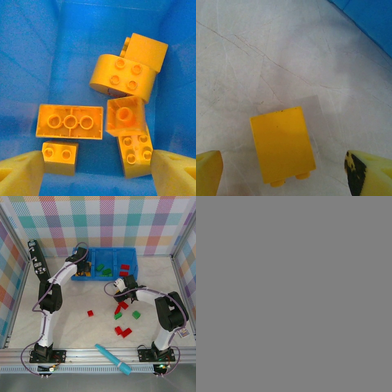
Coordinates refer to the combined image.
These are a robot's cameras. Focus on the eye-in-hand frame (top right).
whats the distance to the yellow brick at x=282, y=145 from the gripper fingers approx. 0.8 cm
